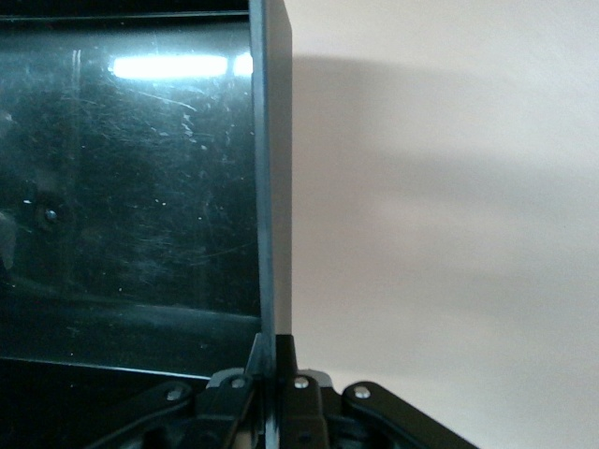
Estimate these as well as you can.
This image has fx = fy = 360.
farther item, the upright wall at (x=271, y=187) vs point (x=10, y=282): point (x=10, y=282)
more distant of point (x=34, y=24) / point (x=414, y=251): point (x=414, y=251)
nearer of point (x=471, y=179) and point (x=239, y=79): point (x=239, y=79)
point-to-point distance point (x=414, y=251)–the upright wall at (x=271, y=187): 20.2 centimeters
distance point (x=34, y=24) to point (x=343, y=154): 19.6 centimeters
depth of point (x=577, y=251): 27.4 centimeters
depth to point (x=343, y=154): 26.6 centimeters
